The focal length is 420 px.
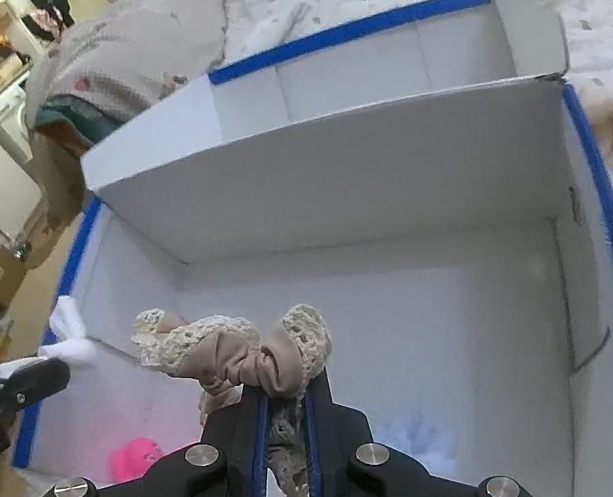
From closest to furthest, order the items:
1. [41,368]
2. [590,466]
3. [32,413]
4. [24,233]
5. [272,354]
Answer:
[272,354], [590,466], [41,368], [32,413], [24,233]

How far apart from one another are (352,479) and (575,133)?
17.3cm

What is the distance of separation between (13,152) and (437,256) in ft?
9.66

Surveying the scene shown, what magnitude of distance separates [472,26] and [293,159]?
0.870 feet

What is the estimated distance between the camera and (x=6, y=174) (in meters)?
2.23

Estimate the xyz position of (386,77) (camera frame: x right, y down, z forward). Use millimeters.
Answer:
(84, -179, 406)

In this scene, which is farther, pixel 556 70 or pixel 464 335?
pixel 464 335

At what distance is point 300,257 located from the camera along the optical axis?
340mm

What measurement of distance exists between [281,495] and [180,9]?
35.95 inches

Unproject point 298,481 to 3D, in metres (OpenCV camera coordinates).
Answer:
(-0.002, 0.071, 0.113)

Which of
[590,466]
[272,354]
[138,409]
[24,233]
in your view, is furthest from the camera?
[24,233]

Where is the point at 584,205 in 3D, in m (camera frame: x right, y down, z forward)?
(0.128, -0.021, 0.162)

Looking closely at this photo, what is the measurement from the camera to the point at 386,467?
72 mm

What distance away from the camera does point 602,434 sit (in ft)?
0.45

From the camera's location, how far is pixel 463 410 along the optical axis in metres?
0.23

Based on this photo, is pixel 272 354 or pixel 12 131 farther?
pixel 12 131

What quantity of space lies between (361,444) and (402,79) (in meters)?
0.39

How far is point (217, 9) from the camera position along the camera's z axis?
2.910 feet

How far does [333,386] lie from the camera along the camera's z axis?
0.27 meters

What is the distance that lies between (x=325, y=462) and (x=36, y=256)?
2.44m

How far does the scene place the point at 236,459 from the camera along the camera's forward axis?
78mm

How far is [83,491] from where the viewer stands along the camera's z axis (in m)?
0.06

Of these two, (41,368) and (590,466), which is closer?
(590,466)
